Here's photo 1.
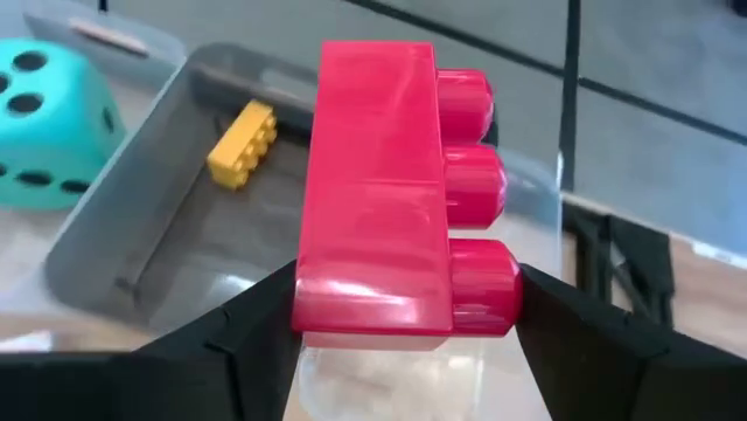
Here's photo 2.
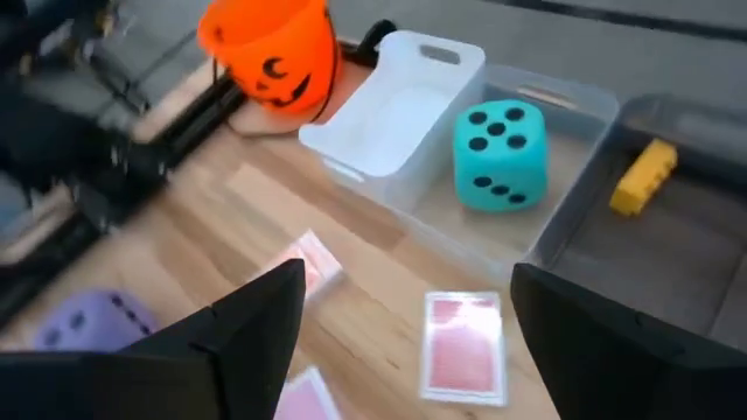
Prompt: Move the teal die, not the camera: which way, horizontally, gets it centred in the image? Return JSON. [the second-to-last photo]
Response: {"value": "right"}

